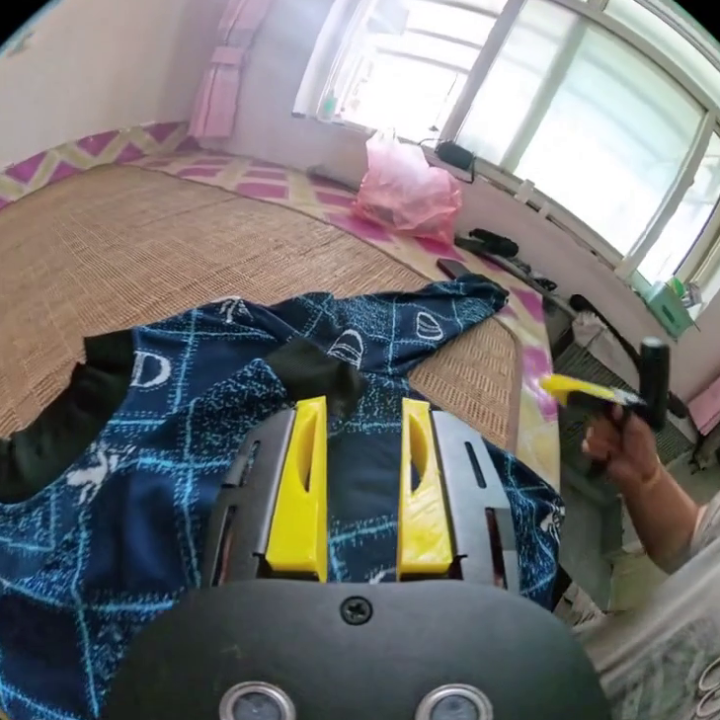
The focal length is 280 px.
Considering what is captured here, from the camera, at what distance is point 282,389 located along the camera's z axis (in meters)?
0.31

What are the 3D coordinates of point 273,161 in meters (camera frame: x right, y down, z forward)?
(-0.538, -1.258, 1.476)

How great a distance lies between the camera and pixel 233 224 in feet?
2.10

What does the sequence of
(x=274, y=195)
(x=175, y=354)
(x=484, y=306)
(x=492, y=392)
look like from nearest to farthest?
(x=175, y=354)
(x=492, y=392)
(x=484, y=306)
(x=274, y=195)

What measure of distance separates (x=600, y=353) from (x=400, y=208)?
1.17 meters

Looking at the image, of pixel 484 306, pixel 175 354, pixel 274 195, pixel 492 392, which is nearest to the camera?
pixel 175 354

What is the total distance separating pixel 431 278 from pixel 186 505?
73.0 cm

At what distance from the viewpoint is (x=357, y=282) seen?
57.7 centimetres

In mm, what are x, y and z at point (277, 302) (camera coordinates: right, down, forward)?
(-139, -98, 456)

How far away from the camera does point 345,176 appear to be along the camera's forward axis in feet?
4.53

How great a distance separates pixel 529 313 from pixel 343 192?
1.00 metres

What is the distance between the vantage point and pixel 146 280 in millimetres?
407

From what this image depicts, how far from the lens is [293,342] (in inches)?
14.02

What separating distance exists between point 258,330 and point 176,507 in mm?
251

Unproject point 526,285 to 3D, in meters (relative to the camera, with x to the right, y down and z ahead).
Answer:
(0.759, -0.361, 1.132)

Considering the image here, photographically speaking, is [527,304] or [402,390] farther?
[527,304]

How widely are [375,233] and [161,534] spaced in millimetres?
925

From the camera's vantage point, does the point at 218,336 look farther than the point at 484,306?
No

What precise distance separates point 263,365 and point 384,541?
231 mm

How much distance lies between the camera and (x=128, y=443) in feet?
0.73

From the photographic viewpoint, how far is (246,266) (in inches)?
20.02

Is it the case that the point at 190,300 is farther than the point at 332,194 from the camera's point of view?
No

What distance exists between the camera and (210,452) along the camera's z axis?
0.805ft
